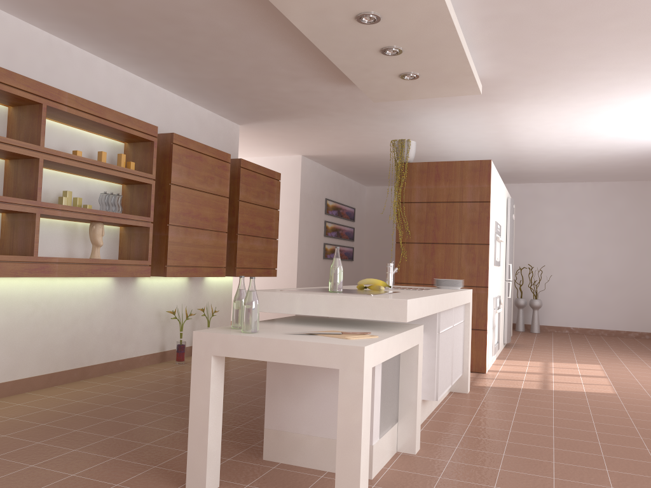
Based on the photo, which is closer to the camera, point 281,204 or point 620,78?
point 620,78

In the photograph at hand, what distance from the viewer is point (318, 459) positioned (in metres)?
2.58

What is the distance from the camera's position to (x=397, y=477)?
8.26ft

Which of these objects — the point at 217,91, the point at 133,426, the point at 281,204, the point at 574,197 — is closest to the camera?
the point at 133,426

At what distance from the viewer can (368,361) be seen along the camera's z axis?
208 cm

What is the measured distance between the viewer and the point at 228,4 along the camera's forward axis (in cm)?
342

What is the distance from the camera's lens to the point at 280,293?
270 cm

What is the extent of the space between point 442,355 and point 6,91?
303cm

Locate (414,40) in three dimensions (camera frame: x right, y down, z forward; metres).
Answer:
(0.55, -1.27, 3.51)

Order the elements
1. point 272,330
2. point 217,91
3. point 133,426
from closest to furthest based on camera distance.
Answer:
point 272,330 < point 133,426 < point 217,91

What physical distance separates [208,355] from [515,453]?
1714 mm

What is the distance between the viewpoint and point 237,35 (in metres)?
3.88

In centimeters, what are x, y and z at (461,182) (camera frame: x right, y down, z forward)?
(130, -59, 539)

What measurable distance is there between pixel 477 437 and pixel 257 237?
3.47 m

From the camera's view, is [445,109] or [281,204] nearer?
[445,109]

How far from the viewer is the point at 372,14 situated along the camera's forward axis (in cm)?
316

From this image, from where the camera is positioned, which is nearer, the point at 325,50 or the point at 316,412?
the point at 316,412

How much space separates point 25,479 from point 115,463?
0.37 m

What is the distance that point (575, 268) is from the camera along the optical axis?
930 cm

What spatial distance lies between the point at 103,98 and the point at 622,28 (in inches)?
147

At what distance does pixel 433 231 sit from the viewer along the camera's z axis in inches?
215

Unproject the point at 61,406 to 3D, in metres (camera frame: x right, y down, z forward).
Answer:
(-1.64, 1.01, 3.50)

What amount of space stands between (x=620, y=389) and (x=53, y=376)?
448 centimetres
